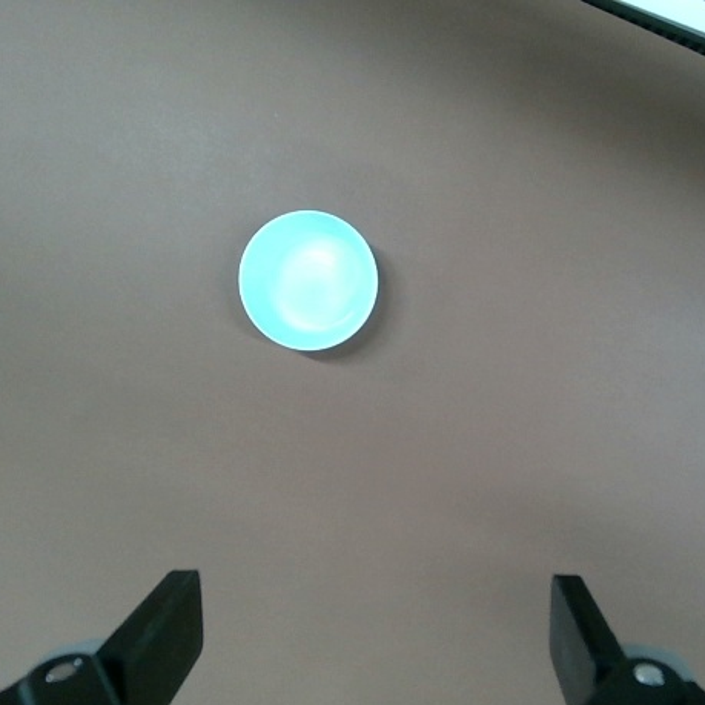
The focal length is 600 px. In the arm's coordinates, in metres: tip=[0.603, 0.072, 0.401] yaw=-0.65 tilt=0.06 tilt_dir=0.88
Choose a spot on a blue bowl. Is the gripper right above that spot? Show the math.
Blue bowl: at (306, 280)
Where the gripper would land: (405, 408)
Error right in the picture ≈ -0.091 m
Error up in the picture ≈ 0.121 m
Picture right, in the arm's axes = (cos(yaw), sin(yaw)) = (cos(-0.65), sin(-0.65)) = (0.796, -0.605)
Picture up, in the arm's axes = (-sin(yaw), cos(yaw)) = (0.605, 0.796)
Move = error right · picture right + error up · picture up = -0.091 · (0.796, -0.605) + 0.121 · (0.605, 0.796) = (0.001, 0.151) m
New position = tip + move = (0.603, 0.072) + (0.001, 0.151) = (0.604, 0.223) m
Length of the move = √(0.001² + 0.151²) = 0.151 m
Lined up (within 0.02 m)? 0.151 ≥ 0.02, so no
